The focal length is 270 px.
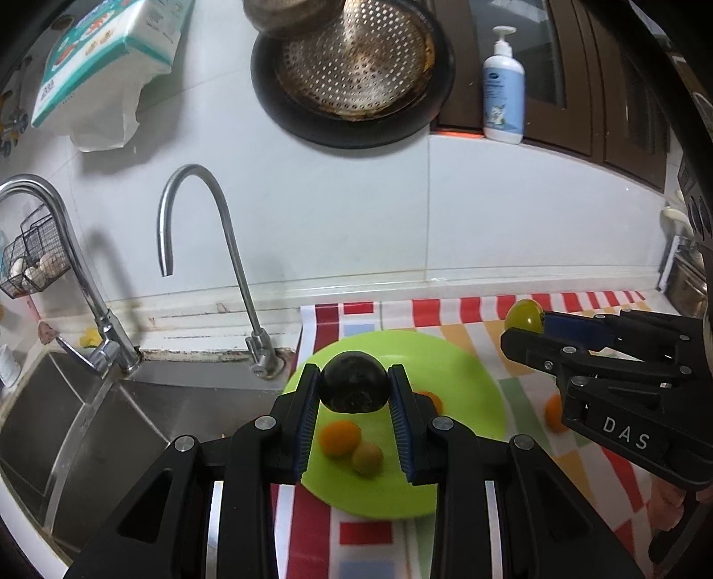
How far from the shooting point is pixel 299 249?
35.3cm

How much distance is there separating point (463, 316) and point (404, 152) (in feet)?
0.78

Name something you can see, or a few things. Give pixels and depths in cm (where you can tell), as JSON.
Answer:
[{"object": "orange fruit", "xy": [555, 412], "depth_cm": 19.9}, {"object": "small tan fruit", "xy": [368, 459], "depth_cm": 19.3}, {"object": "dark round fruit", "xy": [354, 383], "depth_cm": 10.5}, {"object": "lotion bottle", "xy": [504, 89], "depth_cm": 23.5}, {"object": "steel sink", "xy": [67, 423]}, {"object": "green plate", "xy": [464, 383], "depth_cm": 26.3}]

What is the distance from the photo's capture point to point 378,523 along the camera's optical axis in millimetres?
163

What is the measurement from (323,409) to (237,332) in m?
0.20

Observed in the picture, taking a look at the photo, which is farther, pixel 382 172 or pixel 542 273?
pixel 542 273

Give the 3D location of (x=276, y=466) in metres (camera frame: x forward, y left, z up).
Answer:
(0.062, 0.020, -0.044)

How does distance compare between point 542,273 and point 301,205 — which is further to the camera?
point 542,273

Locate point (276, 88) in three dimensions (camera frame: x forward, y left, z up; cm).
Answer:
(21.0, 7.9, 22.1)

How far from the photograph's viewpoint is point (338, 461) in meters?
0.20

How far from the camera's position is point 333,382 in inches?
4.15

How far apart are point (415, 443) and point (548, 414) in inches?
9.29

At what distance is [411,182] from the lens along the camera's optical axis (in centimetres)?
30.7

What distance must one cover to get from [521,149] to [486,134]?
0.179ft

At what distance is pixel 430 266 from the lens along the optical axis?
1.222ft

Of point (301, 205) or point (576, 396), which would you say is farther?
point (301, 205)

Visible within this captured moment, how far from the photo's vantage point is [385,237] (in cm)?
34.8

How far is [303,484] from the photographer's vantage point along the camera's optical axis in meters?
0.18
